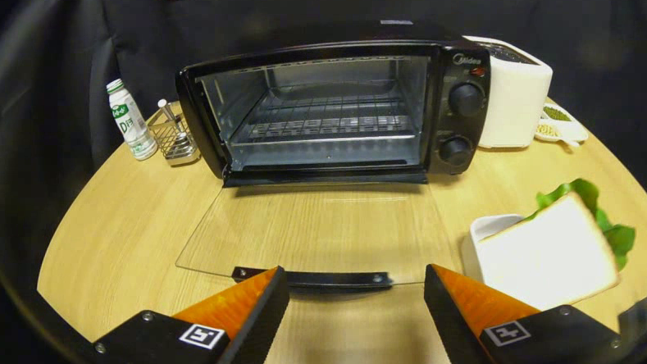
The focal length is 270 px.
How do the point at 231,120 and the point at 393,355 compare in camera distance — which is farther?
the point at 231,120

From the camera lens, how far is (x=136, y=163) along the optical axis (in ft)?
1.532

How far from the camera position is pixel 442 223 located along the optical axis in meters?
0.278

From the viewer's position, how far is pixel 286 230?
302mm

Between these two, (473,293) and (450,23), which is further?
(450,23)

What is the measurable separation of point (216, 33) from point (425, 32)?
2.103 feet

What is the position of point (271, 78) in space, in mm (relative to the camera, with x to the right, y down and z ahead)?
(-98, -209, 441)

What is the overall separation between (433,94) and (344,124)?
0.154 meters

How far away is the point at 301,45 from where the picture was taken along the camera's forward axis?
0.221 metres

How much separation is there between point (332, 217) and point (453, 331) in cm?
22.8

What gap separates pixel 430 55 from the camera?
0.206 metres

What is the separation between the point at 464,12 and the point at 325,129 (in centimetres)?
54.6

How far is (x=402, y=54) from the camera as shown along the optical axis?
0.689 ft

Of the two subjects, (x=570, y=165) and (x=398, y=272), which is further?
(x=570, y=165)

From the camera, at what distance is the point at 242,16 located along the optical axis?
0.572 metres

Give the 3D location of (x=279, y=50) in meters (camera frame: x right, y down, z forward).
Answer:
(-0.045, -0.140, 0.222)

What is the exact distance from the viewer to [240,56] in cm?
23.0

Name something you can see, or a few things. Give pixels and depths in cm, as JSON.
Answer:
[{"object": "white dish", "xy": [484, 232], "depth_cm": 22.1}, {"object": "door handle", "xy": [313, 279], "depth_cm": 20.5}]
